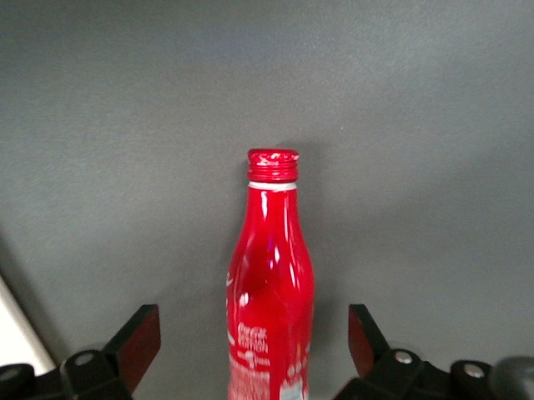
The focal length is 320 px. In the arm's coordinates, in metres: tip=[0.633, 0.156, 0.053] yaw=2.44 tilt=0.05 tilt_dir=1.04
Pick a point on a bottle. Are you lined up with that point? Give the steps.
Bottle: at (269, 278)
Spot straight below the gripper: (251, 299)
Gap right in the image ≈ 0.009 m
Gap up in the image ≈ 0.011 m
Image right, in the arm's axes = (cos(yaw), sin(yaw)) = (cos(2.44), sin(2.44)) = (-0.764, 0.645)
Image up, in the arm's axes = (-sin(yaw), cos(yaw)) = (-0.645, -0.764)
Move = gap right × image right + gap up × image up = 0.009 × (-0.764, 0.645) + 0.011 × (-0.645, -0.764) = (-0.014, -0.003) m
Target = tip + move = (0.633, 0.156) + (-0.014, -0.003) = (0.619, 0.153) m
Distance to move = √((-0.014)² + (-0.003)²) = 0.014 m
Lined up (within 0.02 m)? 0.014 < 0.02, so yes
